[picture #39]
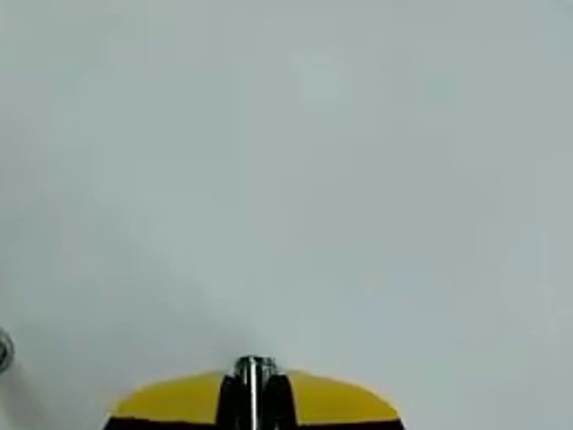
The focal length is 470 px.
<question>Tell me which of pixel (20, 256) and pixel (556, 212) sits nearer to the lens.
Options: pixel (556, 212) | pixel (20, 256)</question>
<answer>pixel (20, 256)</answer>
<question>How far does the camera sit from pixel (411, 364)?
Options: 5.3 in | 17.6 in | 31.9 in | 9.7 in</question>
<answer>5.3 in</answer>
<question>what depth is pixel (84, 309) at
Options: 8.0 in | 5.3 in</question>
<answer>5.3 in</answer>
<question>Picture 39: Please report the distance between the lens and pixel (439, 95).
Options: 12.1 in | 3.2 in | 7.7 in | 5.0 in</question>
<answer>7.7 in</answer>
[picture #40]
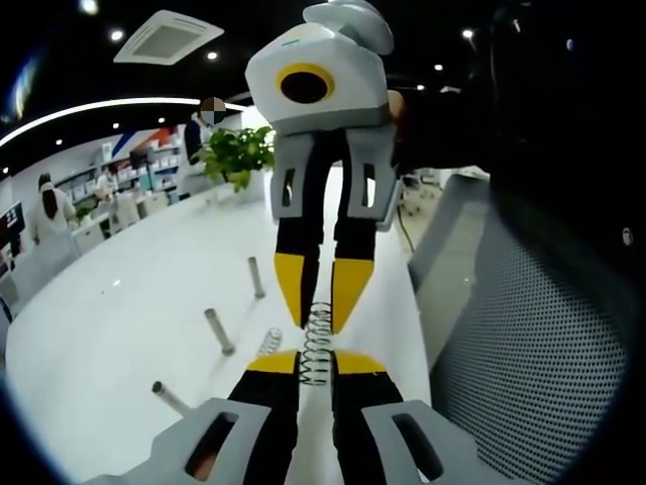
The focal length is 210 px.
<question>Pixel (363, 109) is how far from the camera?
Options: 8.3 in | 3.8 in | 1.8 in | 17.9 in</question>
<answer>3.8 in</answer>
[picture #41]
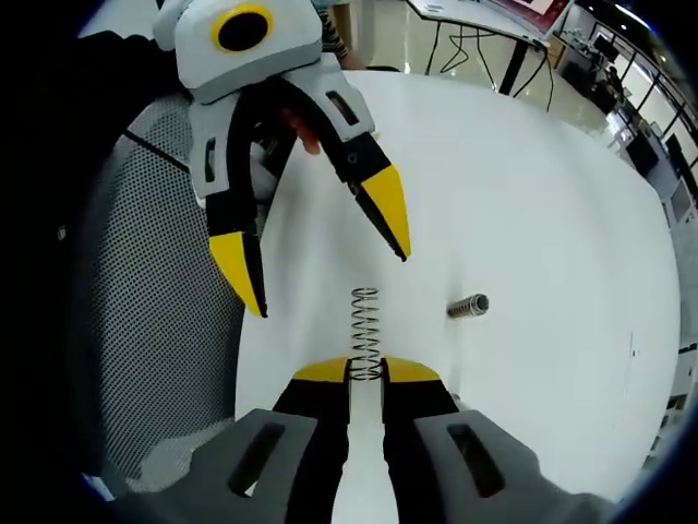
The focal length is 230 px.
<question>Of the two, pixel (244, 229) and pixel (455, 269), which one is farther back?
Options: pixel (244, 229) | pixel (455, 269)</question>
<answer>pixel (455, 269)</answer>
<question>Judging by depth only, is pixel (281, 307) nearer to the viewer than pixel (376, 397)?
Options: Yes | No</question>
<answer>No</answer>
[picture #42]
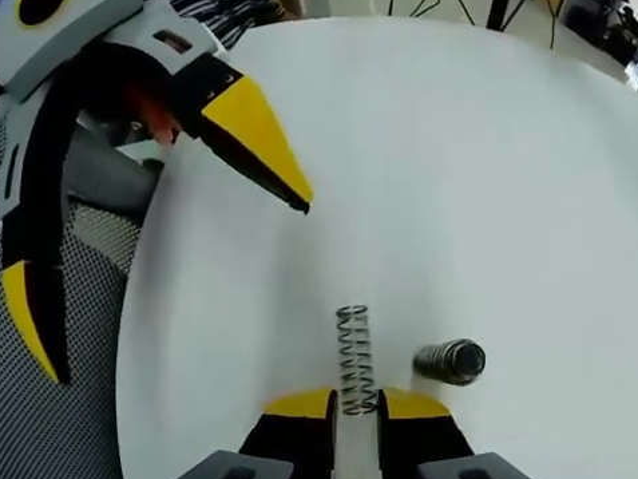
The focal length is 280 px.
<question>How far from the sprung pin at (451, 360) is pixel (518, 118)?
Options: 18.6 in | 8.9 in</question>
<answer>8.9 in</answer>
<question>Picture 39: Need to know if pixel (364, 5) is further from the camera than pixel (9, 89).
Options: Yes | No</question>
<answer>Yes</answer>
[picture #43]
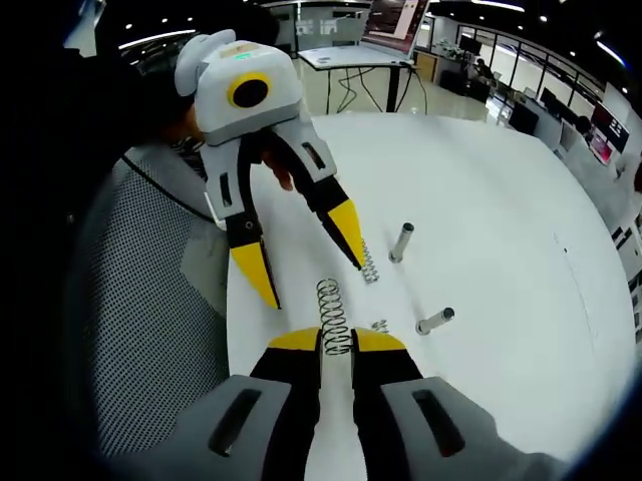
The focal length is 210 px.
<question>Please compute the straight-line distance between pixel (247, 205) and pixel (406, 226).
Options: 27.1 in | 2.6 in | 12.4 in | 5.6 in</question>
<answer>5.6 in</answer>
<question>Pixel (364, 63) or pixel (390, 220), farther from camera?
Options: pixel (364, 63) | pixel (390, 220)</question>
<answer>pixel (364, 63)</answer>
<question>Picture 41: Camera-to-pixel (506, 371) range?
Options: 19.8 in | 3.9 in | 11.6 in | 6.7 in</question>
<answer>6.7 in</answer>
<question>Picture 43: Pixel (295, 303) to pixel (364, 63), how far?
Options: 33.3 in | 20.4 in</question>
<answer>20.4 in</answer>
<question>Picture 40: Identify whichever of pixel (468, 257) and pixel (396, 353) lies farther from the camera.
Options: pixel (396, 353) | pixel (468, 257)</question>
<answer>pixel (468, 257)</answer>
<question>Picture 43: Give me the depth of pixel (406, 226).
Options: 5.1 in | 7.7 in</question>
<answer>7.7 in</answer>
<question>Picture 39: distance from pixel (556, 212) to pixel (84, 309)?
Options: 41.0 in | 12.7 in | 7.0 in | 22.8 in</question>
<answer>7.0 in</answer>
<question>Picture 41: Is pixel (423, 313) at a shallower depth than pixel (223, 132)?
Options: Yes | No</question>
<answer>No</answer>
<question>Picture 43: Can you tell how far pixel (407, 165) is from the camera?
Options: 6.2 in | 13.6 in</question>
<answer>13.6 in</answer>
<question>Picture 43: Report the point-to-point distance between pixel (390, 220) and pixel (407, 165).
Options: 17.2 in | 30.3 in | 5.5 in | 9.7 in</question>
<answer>5.5 in</answer>
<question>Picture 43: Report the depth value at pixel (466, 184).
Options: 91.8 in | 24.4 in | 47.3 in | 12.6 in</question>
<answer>12.6 in</answer>
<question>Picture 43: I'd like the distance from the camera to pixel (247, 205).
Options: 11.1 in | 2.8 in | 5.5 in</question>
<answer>5.5 in</answer>
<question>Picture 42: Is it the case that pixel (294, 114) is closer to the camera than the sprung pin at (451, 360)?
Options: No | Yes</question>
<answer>No</answer>
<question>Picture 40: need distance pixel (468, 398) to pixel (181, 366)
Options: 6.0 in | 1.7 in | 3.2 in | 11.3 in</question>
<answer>11.3 in</answer>
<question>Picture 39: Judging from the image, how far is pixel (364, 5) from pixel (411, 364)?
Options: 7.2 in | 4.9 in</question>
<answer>7.2 in</answer>
